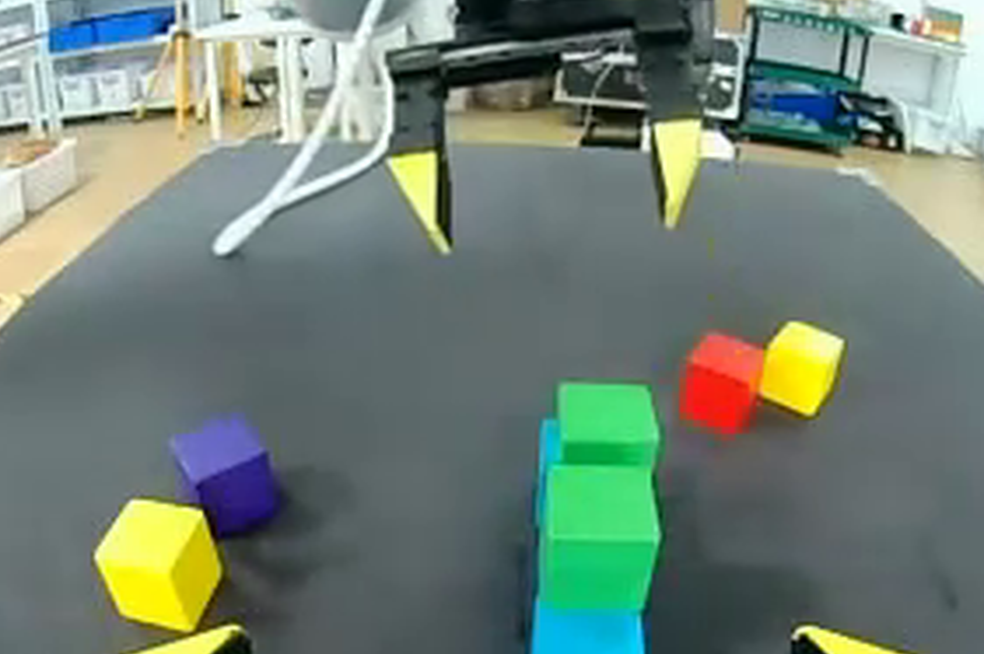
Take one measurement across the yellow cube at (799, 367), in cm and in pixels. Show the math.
Real size ~ 4.2 cm
Endpoints: (785, 410), (813, 327)
Size in the image = sqrt((813 - 785)**2 + (410 - 327)**2) = 88 px
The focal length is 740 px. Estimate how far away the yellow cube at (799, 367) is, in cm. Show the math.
Depth = focal length * real size / size in the image = 740 * 4.2 / 88 = 35.3 cm
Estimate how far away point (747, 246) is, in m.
0.51
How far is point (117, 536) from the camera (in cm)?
20.7
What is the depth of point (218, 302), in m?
0.41
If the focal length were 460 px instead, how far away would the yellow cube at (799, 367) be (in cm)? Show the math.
Depth = focal length * real size / size in the image = 460 * 4.2 / 88 = 22.0 cm
